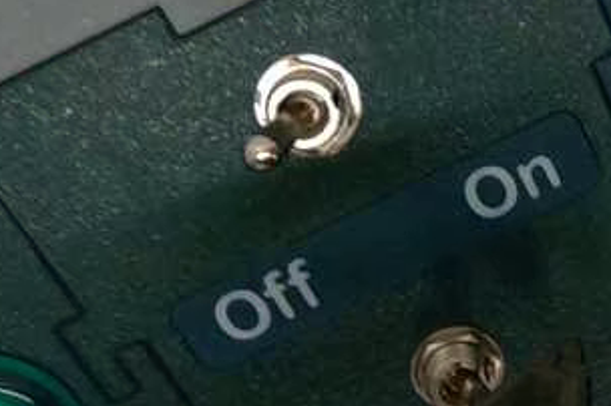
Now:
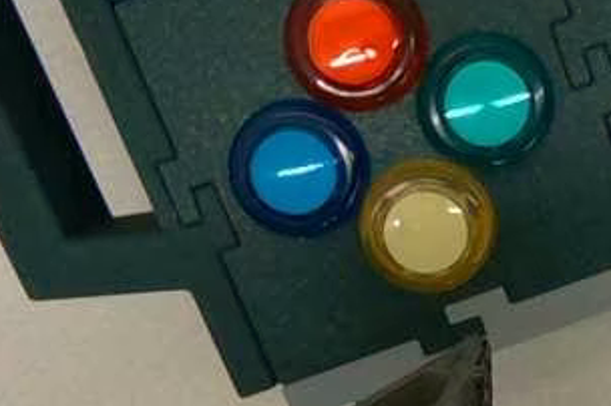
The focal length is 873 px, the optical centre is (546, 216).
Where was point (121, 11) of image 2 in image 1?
out of view
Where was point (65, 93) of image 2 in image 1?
out of view
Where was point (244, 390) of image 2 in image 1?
out of view
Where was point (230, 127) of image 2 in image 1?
out of view
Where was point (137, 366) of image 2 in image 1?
out of view
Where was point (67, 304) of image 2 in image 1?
out of view
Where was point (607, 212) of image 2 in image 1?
out of view
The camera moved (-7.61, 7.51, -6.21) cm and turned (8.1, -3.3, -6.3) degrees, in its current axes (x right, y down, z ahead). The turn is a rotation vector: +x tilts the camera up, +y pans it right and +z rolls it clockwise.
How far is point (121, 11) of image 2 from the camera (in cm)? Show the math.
In image 1: out of view, so can't triangulate
Estimated depth ≈ 19.5 cm
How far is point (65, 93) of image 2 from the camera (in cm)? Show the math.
In image 1: out of view, so can't triangulate
Estimated depth ≈ 27.9 cm
